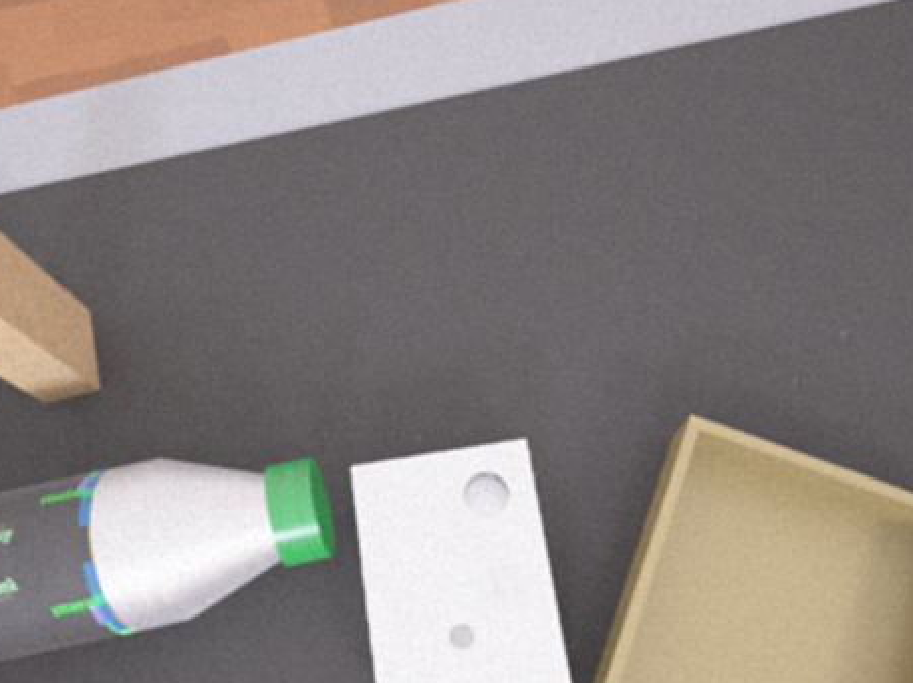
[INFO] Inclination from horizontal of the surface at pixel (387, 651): 0 degrees
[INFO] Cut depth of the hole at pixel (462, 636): 0.008 metres
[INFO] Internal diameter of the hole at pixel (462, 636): 0.007 metres
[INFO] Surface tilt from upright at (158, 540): 67 degrees
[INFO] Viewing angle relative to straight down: 22 degrees
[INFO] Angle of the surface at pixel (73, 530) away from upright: 83 degrees
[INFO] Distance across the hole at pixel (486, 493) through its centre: 0.014 metres
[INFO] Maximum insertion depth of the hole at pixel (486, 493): 0.010 metres
